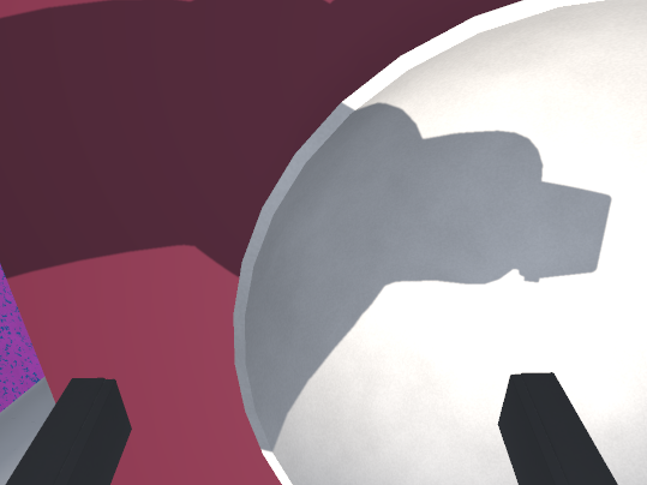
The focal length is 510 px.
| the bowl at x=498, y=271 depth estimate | 17.6 centimeters |
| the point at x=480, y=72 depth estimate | 12.9 centimeters |
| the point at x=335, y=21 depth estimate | 16.5 centimeters |
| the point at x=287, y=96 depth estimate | 17.6 centimeters |
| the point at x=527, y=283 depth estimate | 17.6 centimeters |
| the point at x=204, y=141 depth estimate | 18.7 centimeters |
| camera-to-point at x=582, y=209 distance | 16.4 centimeters |
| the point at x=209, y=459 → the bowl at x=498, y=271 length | 15.9 centimeters |
